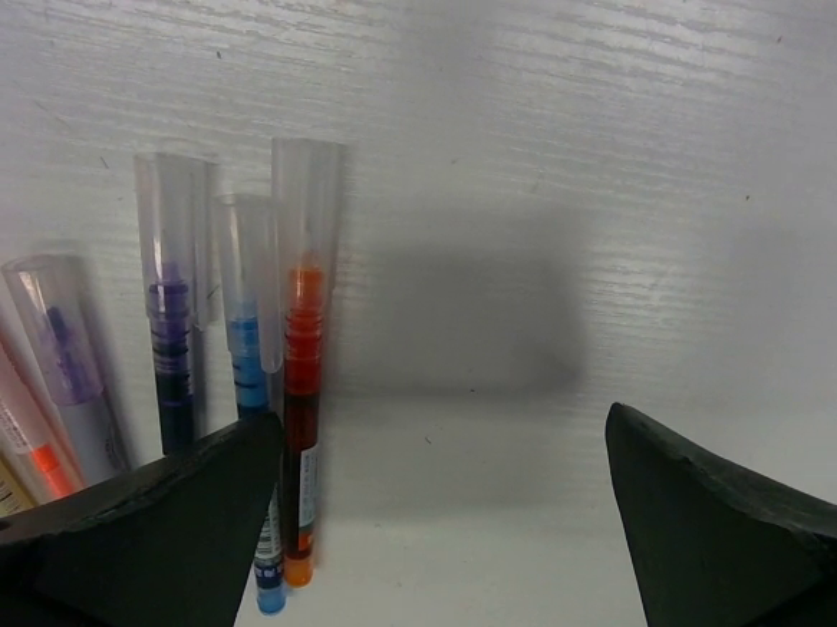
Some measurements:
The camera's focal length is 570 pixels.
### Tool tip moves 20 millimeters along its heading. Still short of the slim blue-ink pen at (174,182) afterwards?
yes

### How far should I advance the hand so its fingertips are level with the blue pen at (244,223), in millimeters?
32 millimeters

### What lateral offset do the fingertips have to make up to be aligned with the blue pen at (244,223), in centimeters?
4.8 centimeters left

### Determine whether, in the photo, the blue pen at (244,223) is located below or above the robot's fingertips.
above

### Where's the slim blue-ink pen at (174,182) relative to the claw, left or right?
left

